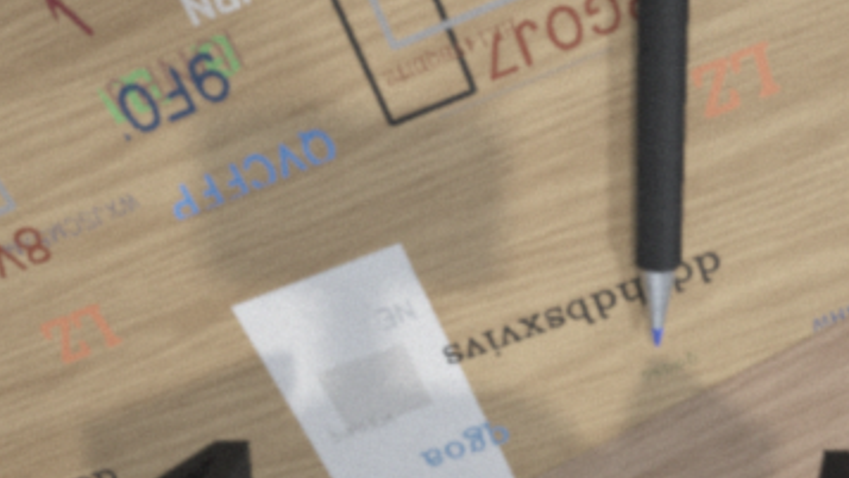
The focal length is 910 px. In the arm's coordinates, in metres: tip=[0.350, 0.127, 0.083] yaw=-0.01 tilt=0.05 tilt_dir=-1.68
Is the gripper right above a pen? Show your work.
Pen: pixel (662, 96)
Spot straight below the gripper: (516, 228)
Gap right in the picture ≈ 0.030 m
Gap up in the picture ≈ 0.036 m
Picture right, in the arm's axes = (cos(yaw), sin(yaw)) = (cos(-0.01), sin(-0.01)) = (1.000, -0.010)
Picture up, in the arm's axes = (-sin(yaw), cos(yaw)) = (0.010, 1.000)
Move = gap right × picture right + gap up × picture up = 0.030 × (1.000, -0.010) + 0.036 × (0.010, 1.000) = (0.030, 0.036) m
Goal = tip + move = (0.350, 0.127) + (0.030, 0.036) = (0.380, 0.163) m
Distance to move = √(0.030² + 0.036²) = 0.047 m
Lined up (within 0.02 m)? 0.047 ≥ 0.02, so no
